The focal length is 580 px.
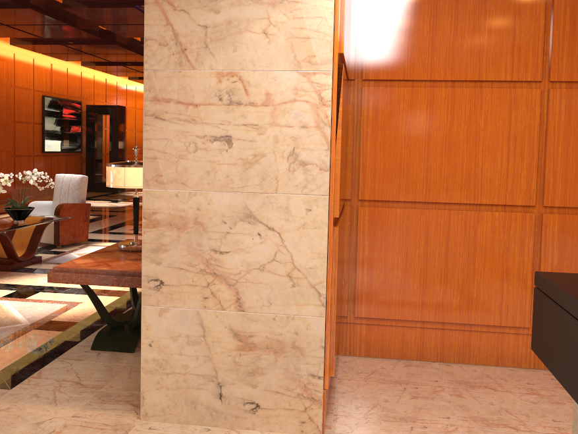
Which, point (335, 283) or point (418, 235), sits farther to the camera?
point (418, 235)

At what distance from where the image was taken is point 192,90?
285 cm

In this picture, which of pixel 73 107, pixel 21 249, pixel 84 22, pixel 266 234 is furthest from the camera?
pixel 73 107

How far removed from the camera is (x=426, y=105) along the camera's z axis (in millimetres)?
3794

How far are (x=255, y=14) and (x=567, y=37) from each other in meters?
2.11

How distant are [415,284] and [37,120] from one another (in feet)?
42.4

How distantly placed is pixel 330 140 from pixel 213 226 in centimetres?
72

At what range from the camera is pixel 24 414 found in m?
3.11

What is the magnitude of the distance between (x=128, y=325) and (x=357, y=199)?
1.92 metres

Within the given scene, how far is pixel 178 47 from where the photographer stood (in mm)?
2831

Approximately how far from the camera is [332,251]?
290 centimetres

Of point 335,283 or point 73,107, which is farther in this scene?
point 73,107

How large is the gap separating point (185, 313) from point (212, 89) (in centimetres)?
113

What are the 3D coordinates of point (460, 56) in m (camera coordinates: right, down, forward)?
(1.11, -1.04, 3.73)

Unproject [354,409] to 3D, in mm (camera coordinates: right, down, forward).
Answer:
(359, 1055, 3272)

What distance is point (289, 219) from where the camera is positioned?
286cm

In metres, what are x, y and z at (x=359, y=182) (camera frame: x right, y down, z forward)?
(0.47, -0.23, 3.91)

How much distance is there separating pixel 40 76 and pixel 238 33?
523 inches

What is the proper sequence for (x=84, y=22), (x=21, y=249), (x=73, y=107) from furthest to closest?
(x=73, y=107) > (x=84, y=22) > (x=21, y=249)

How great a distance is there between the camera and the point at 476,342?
3.96 m

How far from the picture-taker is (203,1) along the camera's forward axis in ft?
9.16

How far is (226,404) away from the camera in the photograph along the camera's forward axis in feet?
9.88

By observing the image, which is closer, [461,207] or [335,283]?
[335,283]
